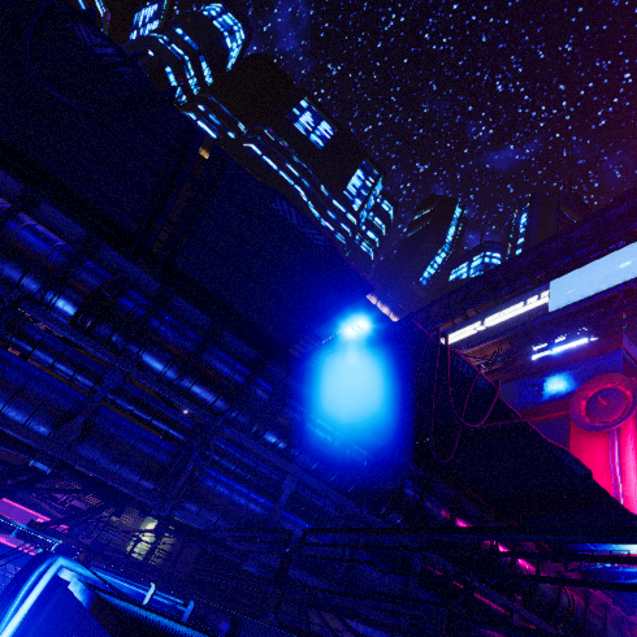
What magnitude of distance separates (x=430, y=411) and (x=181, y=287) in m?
7.07

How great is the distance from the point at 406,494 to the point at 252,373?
250 inches

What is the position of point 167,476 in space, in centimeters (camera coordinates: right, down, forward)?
(-344, 365, 957)

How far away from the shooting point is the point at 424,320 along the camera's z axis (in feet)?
146

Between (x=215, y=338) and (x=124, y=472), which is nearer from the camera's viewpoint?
(x=124, y=472)

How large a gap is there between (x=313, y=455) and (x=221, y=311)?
15.9 ft

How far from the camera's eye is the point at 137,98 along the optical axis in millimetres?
7962

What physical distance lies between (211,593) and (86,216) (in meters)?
17.2

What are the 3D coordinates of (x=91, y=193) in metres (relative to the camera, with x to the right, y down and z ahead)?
(-5.14, -2.81, 10.26)

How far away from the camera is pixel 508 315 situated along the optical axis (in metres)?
36.6

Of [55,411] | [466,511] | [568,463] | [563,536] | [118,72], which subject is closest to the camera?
[563,536]

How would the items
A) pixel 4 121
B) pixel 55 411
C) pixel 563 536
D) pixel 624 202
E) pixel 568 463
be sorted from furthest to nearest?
pixel 624 202 → pixel 568 463 → pixel 4 121 → pixel 55 411 → pixel 563 536

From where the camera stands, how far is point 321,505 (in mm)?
12124

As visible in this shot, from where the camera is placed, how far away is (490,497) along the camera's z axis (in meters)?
13.8

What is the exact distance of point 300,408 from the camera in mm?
12289

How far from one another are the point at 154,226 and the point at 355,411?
7.33 metres

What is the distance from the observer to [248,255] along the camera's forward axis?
9833 mm

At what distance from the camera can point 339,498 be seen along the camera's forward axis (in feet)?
37.4

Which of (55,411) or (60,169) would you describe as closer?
(55,411)

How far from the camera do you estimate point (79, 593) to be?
3.58m

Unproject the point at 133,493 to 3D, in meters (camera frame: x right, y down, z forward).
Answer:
(-3.91, 3.75, 8.92)

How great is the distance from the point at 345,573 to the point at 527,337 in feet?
99.9
